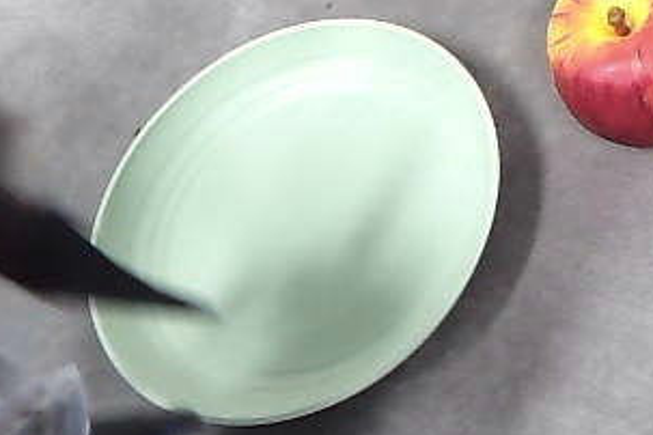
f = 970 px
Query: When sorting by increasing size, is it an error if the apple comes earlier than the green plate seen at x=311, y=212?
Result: no
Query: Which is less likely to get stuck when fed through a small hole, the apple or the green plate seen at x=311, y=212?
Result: the apple
